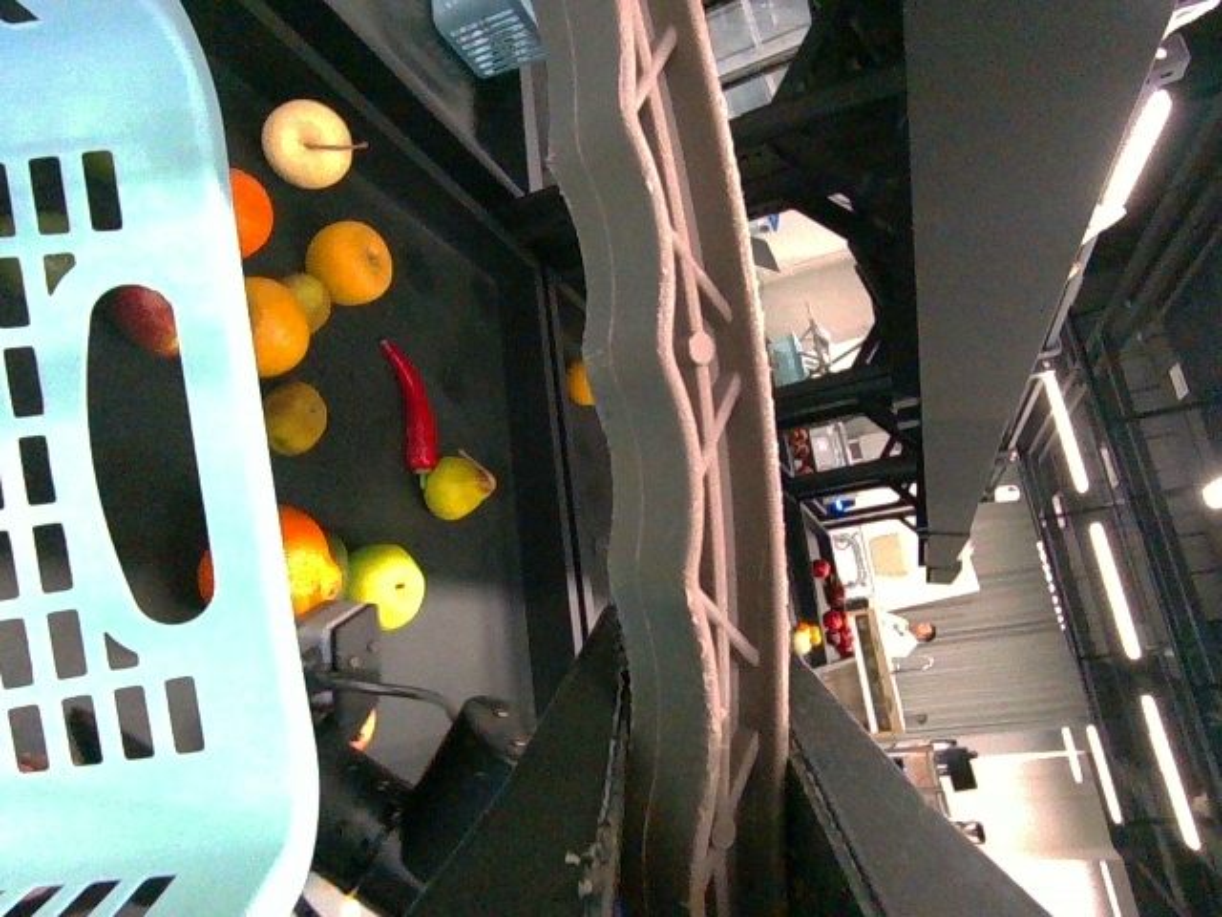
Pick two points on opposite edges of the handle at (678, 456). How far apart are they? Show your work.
True size ≈ 1.6 cm
Edges: (612, 463), (775, 447)
Size in the image = √((775 − 612)² + (463 − 447)²) = 164 px
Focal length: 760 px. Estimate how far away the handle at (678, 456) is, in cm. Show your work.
Depth = focal length × true size / size in the image = 760 × 1.6 / 164 = 7.4 cm
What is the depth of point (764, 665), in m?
0.071
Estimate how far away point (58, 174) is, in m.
0.240
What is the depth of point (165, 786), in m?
0.244
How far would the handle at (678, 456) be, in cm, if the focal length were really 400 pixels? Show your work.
Depth = focal length × true size / size in the image = 400 × 1.6 / 164 = 3.9 cm
